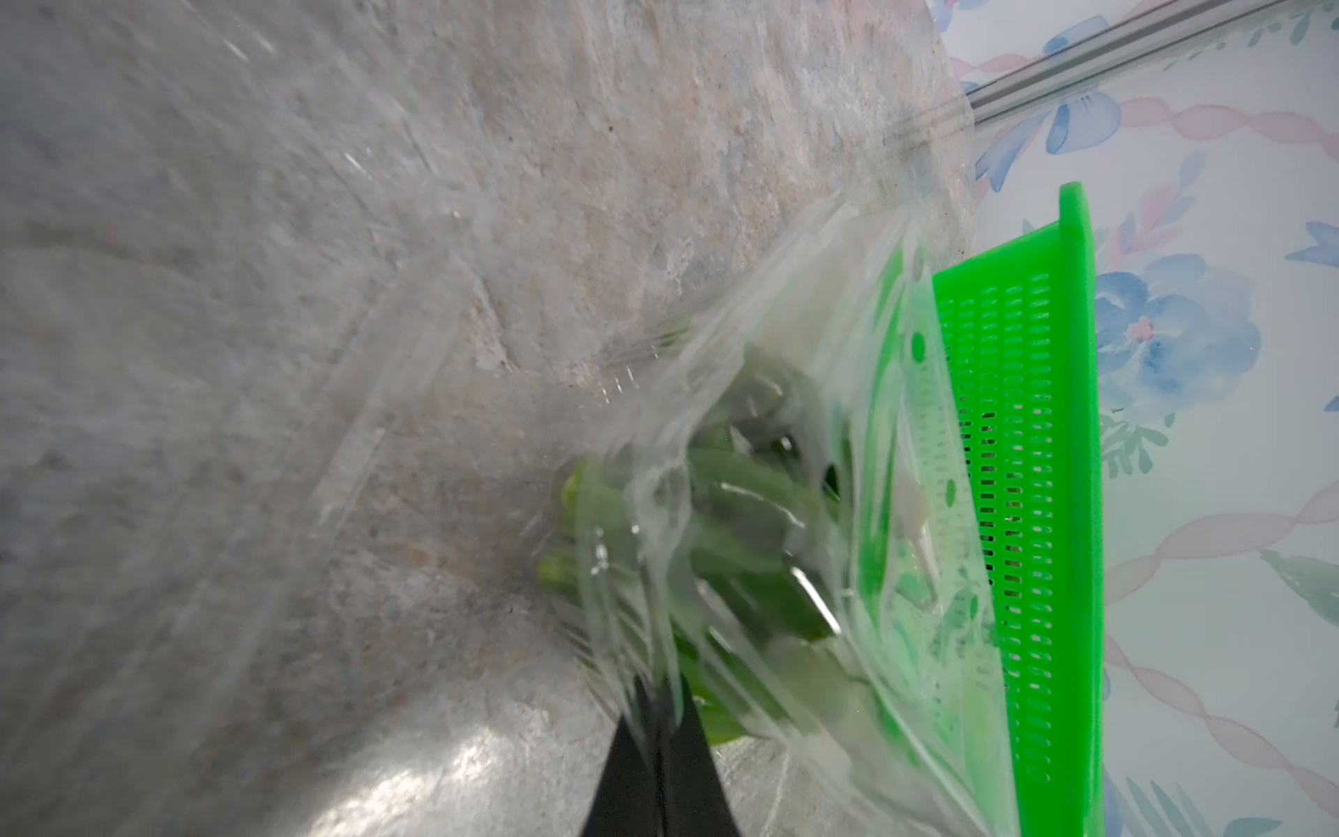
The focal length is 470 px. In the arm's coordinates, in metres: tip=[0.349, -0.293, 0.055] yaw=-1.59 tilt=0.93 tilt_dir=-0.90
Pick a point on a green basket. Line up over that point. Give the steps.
Green basket: at (1015, 298)
Going straight down, the gripper lands at: (550, 640)
Offset right in the picture ~ 0.256 m
Offset up in the picture ~ 0.128 m
Picture right, in the arm's axes = (cos(yaw), sin(yaw)) = (cos(-1.59), sin(-1.59)) = (-0.019, -1.000)
Picture up, in the arm's axes = (-sin(yaw), cos(yaw)) = (1.000, -0.019)
Move = offset right * picture right + offset up * picture up = 0.256 * (-0.019, -1.000) + 0.128 * (1.000, -0.019) = (0.123, -0.258) m
Goal = tip + move = (0.349, -0.293) + (0.123, -0.258) = (0.472, -0.551) m
Length of the move = sqrt(0.123**2 + (-0.258)**2) = 0.286 m
Already lined up (within 0.02 m)? 0.286 >= 0.02, so no
